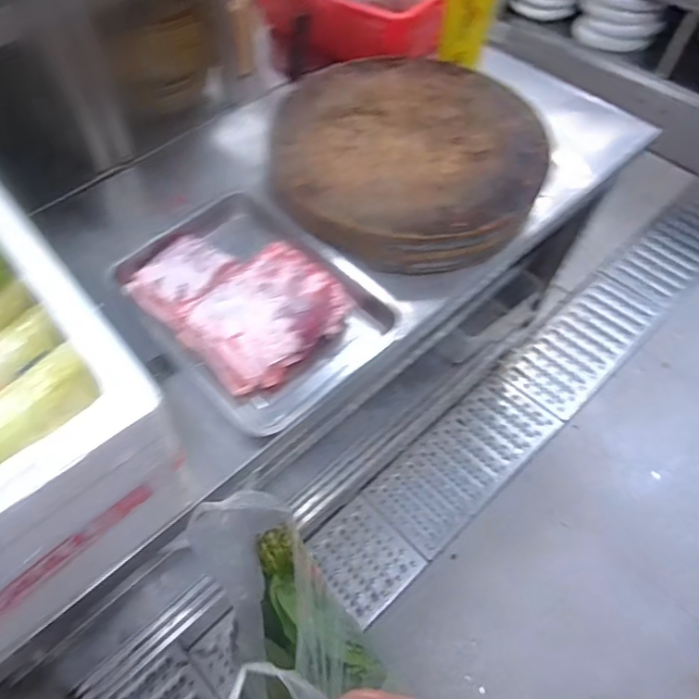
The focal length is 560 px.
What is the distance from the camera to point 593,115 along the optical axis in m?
1.242

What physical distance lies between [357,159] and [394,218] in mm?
137

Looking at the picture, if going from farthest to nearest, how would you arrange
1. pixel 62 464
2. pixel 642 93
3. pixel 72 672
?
1. pixel 642 93
2. pixel 72 672
3. pixel 62 464

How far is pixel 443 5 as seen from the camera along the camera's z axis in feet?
3.656

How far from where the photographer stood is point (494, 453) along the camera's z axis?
5.473 ft

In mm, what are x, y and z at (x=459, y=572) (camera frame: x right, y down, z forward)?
(271, 576, 1490)

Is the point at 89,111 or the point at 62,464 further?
the point at 89,111

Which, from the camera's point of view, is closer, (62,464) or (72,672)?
(62,464)

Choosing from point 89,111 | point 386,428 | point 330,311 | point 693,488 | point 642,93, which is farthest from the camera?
point 642,93

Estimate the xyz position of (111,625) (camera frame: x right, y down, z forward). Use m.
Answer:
(-0.516, 0.592, 1.143)

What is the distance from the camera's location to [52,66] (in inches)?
35.06

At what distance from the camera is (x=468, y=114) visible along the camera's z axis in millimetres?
1012

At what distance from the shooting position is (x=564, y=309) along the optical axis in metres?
2.081

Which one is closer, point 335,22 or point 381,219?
point 381,219

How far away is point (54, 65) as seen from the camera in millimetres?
893

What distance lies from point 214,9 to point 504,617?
59.43 inches

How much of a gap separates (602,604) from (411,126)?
4.162 feet

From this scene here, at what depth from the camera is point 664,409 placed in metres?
1.854

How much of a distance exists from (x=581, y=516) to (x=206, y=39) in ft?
4.913

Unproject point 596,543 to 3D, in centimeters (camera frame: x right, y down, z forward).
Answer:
(64.6, 52.2, 159.5)

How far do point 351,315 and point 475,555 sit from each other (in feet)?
3.052

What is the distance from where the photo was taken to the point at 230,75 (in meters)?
1.141

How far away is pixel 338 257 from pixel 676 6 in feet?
7.156
